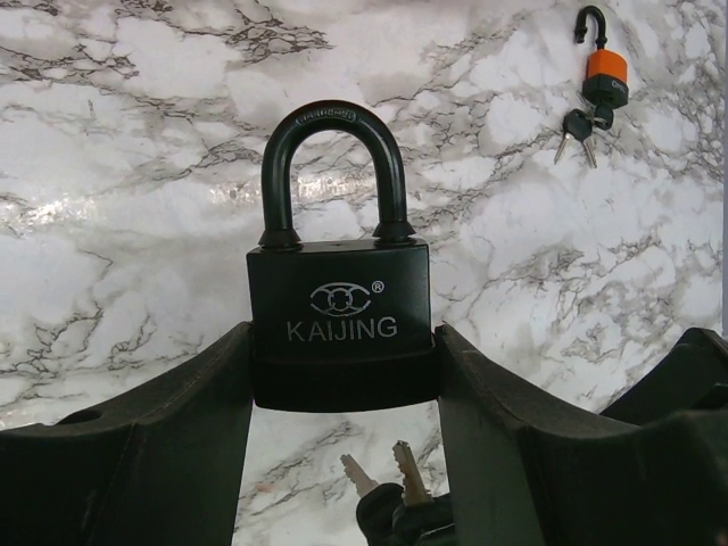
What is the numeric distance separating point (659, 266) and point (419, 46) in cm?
38.5

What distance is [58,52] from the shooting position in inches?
8.74

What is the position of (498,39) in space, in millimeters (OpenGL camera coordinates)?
(109, 198, -366)

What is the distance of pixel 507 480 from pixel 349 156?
0.860ft

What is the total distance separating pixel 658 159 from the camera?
495 millimetres

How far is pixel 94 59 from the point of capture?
0.230 m

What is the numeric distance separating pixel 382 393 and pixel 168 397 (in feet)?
0.205

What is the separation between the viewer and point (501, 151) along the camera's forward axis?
1.231 ft

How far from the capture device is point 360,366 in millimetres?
127

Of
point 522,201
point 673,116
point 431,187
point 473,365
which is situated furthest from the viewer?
point 673,116

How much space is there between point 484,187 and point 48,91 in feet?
0.973

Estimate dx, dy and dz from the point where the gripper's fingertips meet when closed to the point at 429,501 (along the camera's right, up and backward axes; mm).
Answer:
(30, -66, -20)

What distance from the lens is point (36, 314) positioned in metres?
0.225

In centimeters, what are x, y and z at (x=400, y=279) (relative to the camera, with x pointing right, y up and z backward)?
(0.9, 0.0, -12.4)

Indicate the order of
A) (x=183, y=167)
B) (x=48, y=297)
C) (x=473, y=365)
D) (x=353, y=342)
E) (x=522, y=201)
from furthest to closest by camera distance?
(x=522, y=201) > (x=183, y=167) > (x=48, y=297) > (x=353, y=342) > (x=473, y=365)

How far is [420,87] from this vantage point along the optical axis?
13.02 inches

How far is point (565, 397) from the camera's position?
1.450ft

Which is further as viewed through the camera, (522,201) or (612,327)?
(612,327)

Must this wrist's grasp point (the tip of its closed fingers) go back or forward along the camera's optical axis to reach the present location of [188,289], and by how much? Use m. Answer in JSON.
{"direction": "forward", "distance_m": 0.111}

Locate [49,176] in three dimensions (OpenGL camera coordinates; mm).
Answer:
(-161, 52, -223)

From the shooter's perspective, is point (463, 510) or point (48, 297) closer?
point (463, 510)

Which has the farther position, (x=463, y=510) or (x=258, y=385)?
(x=258, y=385)

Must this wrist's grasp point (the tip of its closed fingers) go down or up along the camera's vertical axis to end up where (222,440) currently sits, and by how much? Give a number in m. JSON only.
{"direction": "down", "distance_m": 0.021}

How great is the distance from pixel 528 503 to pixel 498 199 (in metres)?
0.339

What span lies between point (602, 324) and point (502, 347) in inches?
5.74

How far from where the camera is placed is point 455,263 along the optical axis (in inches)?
14.12

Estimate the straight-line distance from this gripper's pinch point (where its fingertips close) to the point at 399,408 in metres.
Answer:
0.211
